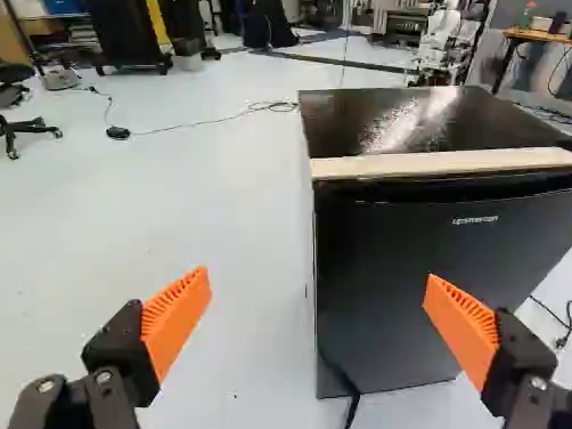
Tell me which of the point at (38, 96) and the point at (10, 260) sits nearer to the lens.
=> the point at (10, 260)
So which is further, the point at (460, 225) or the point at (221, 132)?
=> the point at (221, 132)
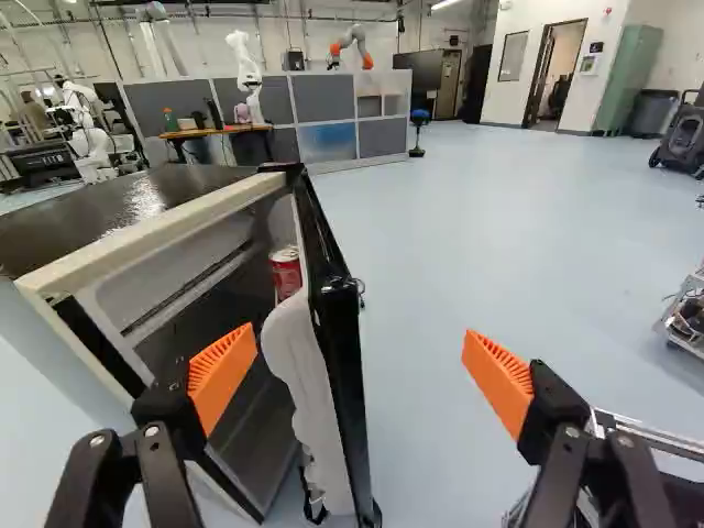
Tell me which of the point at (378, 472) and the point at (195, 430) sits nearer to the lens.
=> the point at (195, 430)
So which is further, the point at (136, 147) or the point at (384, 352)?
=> the point at (136, 147)
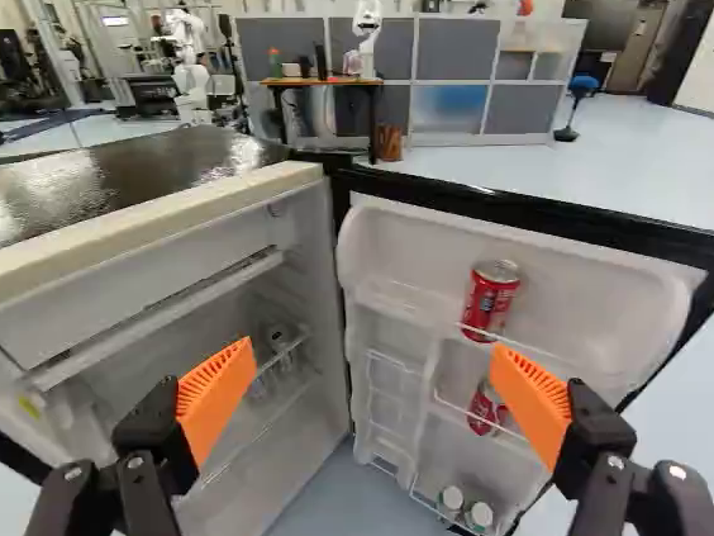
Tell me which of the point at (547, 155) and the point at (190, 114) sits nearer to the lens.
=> the point at (190, 114)
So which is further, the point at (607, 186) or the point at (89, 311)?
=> the point at (607, 186)
